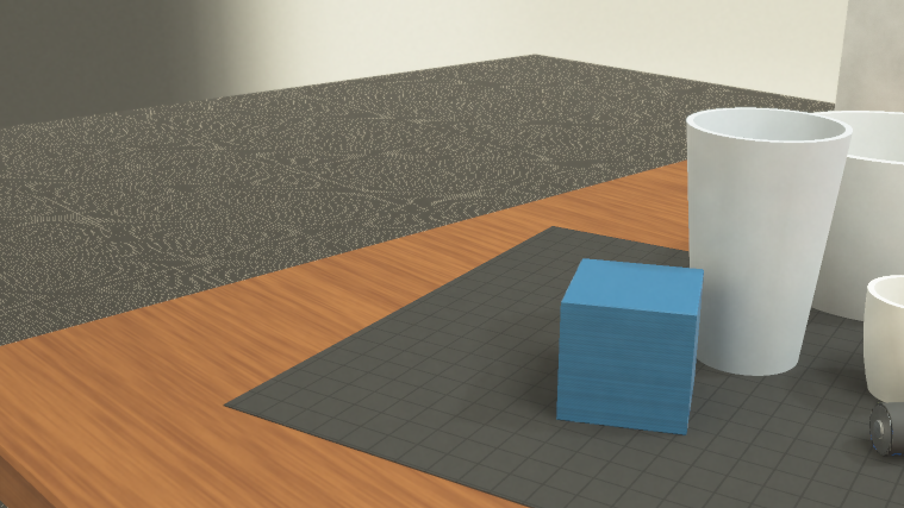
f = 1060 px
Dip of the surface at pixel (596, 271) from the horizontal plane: 0 degrees
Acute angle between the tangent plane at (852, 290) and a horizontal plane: 82 degrees
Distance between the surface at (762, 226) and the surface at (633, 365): 3.4 in
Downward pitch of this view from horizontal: 19 degrees
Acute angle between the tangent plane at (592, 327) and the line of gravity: 0 degrees
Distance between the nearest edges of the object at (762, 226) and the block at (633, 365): 0.5 in
